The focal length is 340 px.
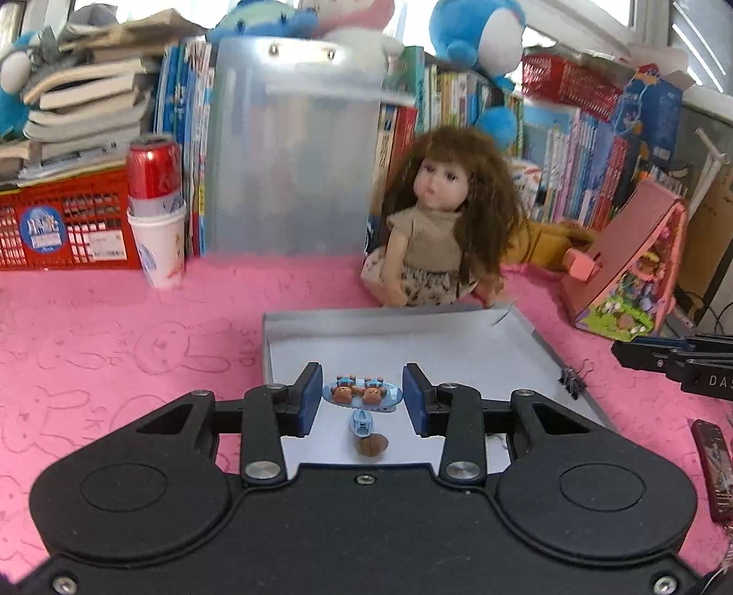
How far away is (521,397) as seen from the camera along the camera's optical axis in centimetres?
9.1

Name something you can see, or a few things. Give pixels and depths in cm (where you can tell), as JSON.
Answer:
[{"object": "black binder clip", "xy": [570, 382], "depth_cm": 30.7}, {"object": "pink toy house", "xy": [628, 270], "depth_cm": 39.6}, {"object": "small blue-and-brown trinket", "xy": [364, 431], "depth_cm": 24.4}, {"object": "white cup", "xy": [160, 246], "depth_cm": 34.7}, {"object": "red basket", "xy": [59, 224]}, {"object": "clear box", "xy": [293, 151]}]

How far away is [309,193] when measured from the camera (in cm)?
44.8

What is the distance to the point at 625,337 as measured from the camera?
16.77 inches

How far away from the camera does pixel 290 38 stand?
0.358m

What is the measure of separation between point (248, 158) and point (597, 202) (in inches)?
27.20

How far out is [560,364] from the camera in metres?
0.326

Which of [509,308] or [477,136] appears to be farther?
[509,308]

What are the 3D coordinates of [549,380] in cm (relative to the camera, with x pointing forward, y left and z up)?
(33.3, -20.6, -10.3)

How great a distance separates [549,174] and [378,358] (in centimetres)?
45.6

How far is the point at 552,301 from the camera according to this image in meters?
0.504

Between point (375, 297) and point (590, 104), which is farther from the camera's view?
point (590, 104)

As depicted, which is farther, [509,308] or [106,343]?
[509,308]

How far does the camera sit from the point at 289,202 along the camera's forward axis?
0.447 meters

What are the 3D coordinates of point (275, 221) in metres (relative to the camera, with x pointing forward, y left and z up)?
(0.450, 0.123, 0.092)

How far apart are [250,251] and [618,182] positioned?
74.6 cm

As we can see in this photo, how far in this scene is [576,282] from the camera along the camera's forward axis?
471mm

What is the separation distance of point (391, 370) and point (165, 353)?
0.738 ft
